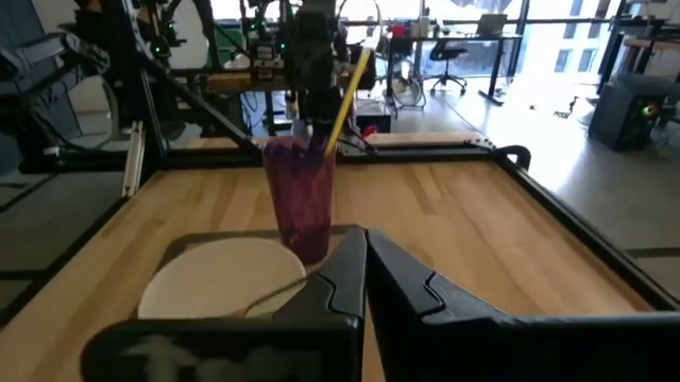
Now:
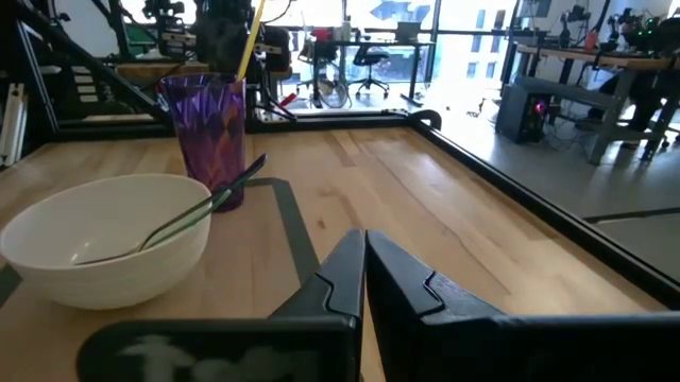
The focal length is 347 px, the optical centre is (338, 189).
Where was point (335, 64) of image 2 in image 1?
[410, 60]
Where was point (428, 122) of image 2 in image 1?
[515, 158]
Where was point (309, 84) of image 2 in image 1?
[383, 80]
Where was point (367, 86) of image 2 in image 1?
[442, 82]
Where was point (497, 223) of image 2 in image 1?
[594, 304]
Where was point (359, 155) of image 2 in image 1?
[441, 200]
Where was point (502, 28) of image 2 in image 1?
[605, 17]
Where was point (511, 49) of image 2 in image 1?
[615, 39]
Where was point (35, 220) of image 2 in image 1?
[161, 286]
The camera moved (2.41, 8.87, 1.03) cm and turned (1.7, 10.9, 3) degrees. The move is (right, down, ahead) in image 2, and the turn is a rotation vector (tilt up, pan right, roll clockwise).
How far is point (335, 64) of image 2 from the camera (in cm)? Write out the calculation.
Same point in image 1: (410, 60)
Lens distortion: small
Without the rotation = (410, 60) rotated by (-1.7, -10.9, -3) degrees = (336, 72)
Parallax in y = 72 - 64 = 8 px, too small to triangulate
Depth ≈ 442.5 cm
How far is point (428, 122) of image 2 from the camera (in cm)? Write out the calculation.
Same point in image 1: (515, 158)
Lens distortion: small
Without the rotation = (515, 158) rotated by (-1.7, -10.9, -3) degrees = (437, 163)
Parallax in y = 163 - 122 = 41 px
Pixels from centre = 163 - 189 = -26 px
Depth = (focal length × move down - pixels from centre × move ahead) / parallax = (347 × 8.87 - (-26) × 1.03) / 41 = (3077.89 - (-26.78)) / 41 = 3104.67 / 41 = 75.7 cm
